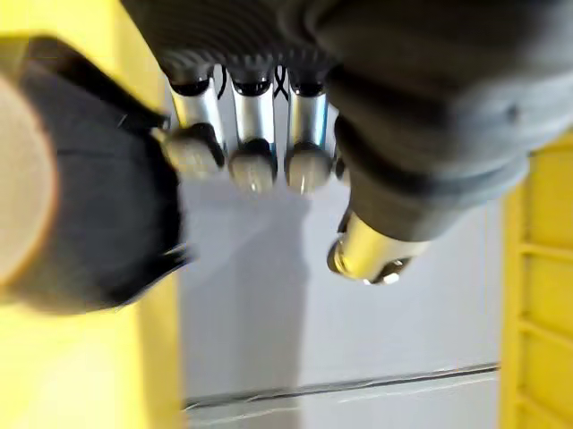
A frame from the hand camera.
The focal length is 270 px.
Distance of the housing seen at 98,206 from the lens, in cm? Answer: 21.9 centimetres
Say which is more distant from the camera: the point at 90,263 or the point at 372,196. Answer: the point at 90,263
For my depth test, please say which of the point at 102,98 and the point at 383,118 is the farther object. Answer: the point at 102,98
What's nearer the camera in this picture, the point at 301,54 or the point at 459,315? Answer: the point at 301,54
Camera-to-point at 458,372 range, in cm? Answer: 94.4 centimetres
